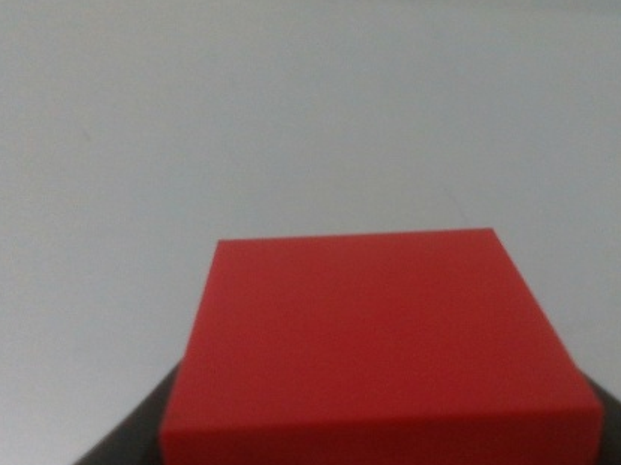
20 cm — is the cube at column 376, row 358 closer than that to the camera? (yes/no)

Yes

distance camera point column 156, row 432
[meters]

Approximately 0.091 m

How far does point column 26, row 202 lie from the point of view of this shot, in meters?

Approximately 0.228 m

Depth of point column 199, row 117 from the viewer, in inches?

Approximately 8.5 in

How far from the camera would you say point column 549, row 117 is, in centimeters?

Approximately 20.8 cm

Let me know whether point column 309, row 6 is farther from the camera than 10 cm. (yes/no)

Yes

